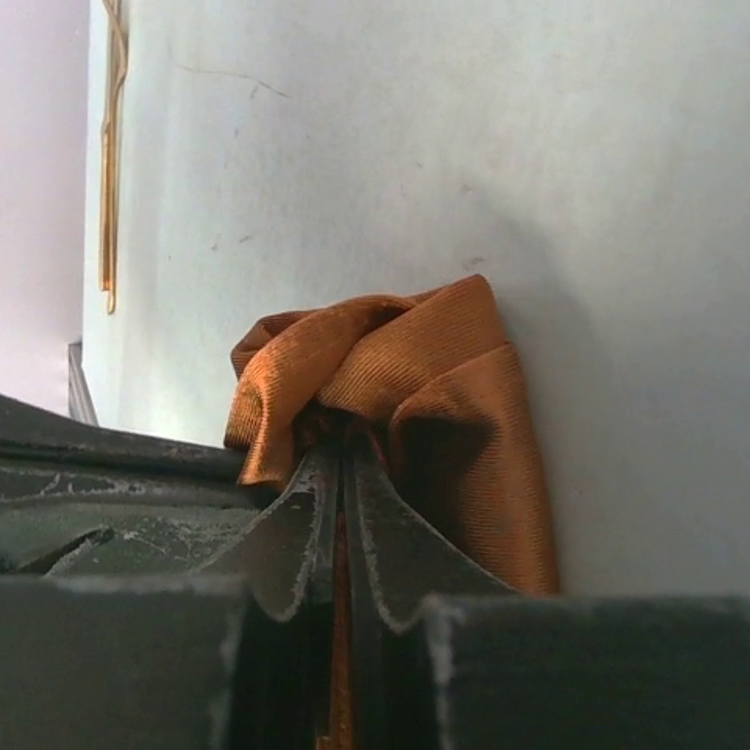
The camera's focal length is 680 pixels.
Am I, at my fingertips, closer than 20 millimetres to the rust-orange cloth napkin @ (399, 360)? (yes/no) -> no
